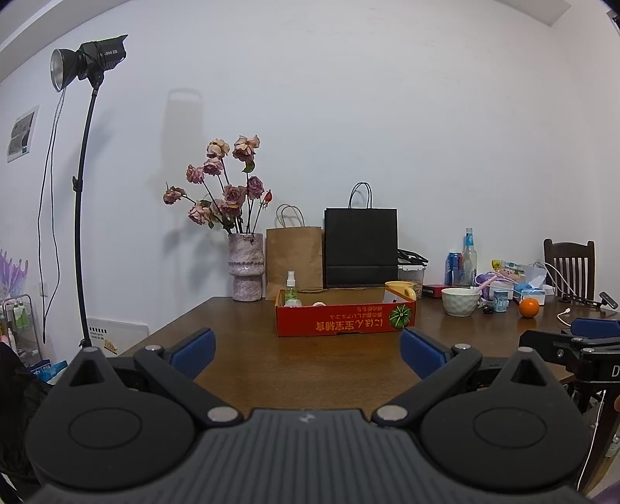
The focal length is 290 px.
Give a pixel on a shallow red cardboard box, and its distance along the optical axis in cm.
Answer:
(345,320), 63.9 cm

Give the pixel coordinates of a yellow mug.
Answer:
(400, 290)

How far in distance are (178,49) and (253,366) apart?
57.73 inches

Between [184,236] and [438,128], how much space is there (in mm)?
1163

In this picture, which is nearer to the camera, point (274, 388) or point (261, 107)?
point (274, 388)

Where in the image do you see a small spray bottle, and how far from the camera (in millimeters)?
(291, 291), 787 millimeters

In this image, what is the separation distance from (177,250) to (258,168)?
1.546ft

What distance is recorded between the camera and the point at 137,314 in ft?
3.736

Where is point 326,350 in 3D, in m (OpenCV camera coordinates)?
(0.035, 0.182, 0.556)

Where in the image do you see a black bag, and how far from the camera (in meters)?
(361, 246), 0.990 meters

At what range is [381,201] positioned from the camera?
42.89 inches

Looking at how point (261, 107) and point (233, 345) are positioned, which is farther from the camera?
point (261, 107)

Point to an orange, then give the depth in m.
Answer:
(529, 307), 0.640 m

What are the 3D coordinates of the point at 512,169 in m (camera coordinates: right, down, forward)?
(0.952, -0.414, 1.059)

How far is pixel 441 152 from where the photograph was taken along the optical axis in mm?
1068

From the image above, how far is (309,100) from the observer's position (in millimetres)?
1068

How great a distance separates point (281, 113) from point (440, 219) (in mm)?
780

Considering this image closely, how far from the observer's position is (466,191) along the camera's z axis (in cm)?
107.5

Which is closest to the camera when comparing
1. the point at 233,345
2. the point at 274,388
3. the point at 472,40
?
the point at 274,388

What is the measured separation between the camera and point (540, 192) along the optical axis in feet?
3.472

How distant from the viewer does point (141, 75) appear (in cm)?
106.5

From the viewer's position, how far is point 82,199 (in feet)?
3.635

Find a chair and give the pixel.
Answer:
(569, 268)
